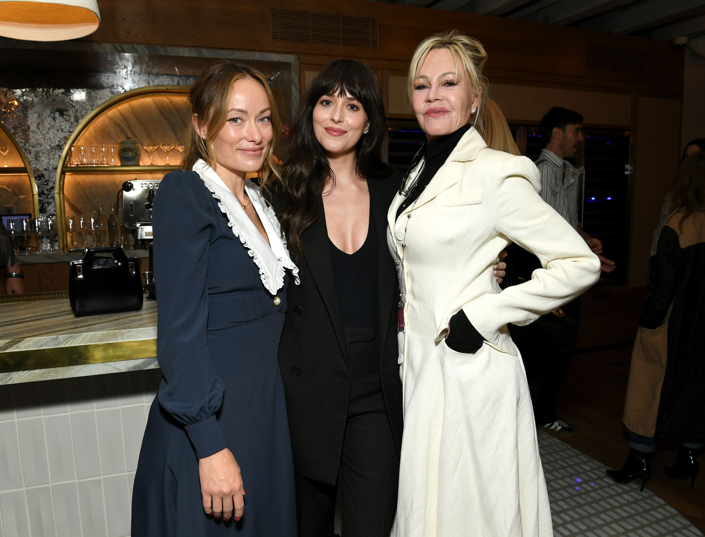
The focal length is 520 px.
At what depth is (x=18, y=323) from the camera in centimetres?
173

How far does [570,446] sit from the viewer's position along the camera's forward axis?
143 inches

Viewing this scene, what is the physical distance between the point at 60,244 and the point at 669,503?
16.3ft

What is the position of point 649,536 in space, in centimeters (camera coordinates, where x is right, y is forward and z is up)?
(151, 263, -137)

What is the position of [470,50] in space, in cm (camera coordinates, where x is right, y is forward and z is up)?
(38, 166, 70)

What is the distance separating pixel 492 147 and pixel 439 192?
0.60 m

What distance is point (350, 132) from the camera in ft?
5.98

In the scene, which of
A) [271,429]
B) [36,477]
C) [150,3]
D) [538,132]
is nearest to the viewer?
[271,429]

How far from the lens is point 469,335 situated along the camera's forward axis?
1.50 meters

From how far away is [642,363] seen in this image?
315 cm

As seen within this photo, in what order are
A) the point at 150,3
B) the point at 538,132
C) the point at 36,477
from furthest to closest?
the point at 538,132, the point at 150,3, the point at 36,477

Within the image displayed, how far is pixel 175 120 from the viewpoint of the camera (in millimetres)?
5215

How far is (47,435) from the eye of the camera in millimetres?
1843

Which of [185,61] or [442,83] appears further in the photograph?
[185,61]

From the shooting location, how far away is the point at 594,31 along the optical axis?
18.1 ft

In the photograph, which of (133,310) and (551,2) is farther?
(551,2)

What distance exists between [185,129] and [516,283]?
4.10m

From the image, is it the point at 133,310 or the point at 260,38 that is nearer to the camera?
the point at 133,310

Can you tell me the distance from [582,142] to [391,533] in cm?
401

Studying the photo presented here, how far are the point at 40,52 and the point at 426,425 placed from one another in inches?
164

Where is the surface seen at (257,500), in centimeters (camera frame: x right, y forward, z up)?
(-27, 147, -66)

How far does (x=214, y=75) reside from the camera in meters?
1.51

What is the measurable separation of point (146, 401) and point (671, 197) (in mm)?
3085
